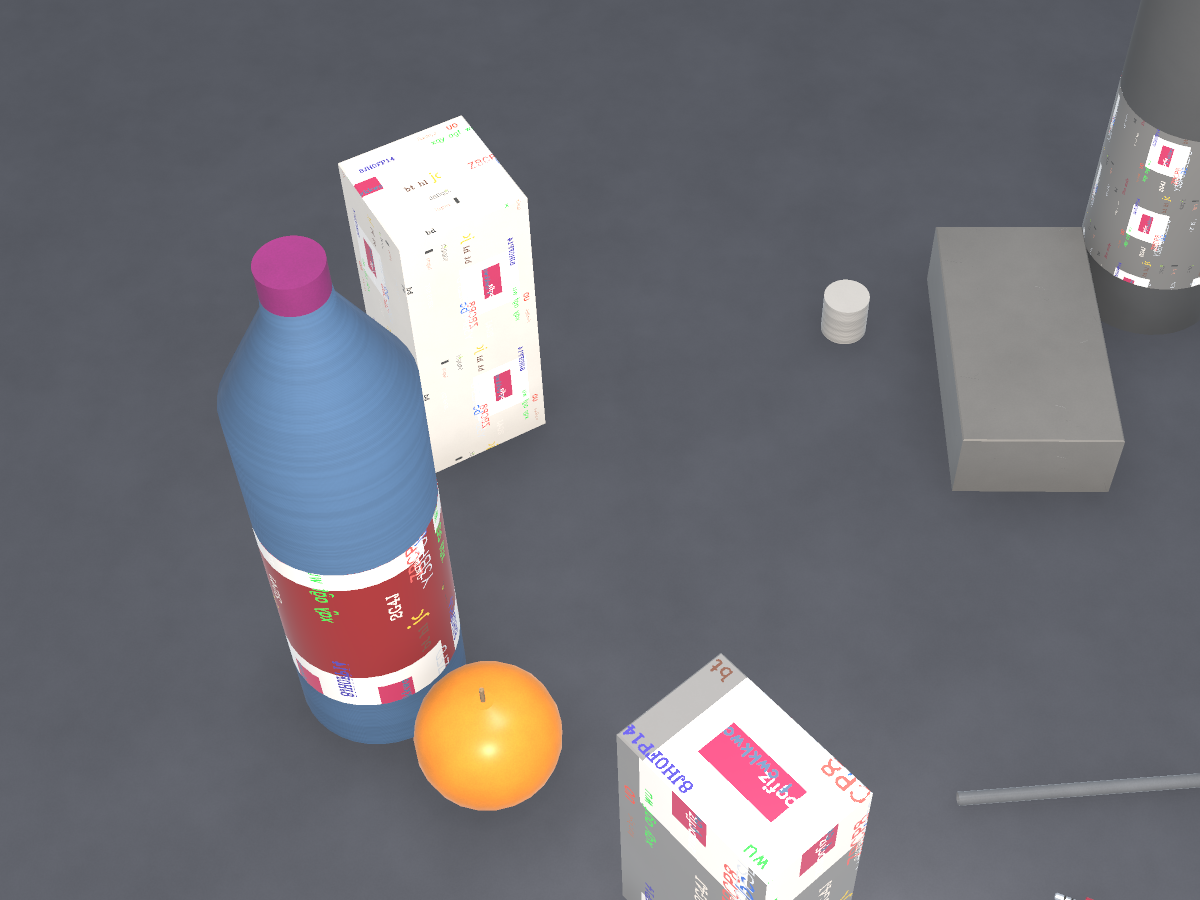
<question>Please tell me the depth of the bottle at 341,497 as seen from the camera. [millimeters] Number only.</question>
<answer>751</answer>
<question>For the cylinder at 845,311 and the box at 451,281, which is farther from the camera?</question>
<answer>cylinder</answer>
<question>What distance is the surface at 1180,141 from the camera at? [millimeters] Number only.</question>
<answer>962</answer>
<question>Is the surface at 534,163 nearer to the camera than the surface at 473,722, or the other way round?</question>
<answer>surface at 473,722</answer>
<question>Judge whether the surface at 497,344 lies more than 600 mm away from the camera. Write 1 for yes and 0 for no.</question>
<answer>1</answer>
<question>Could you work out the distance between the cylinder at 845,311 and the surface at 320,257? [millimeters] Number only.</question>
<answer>442</answer>
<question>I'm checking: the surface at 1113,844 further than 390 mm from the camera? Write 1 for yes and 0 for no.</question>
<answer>1</answer>
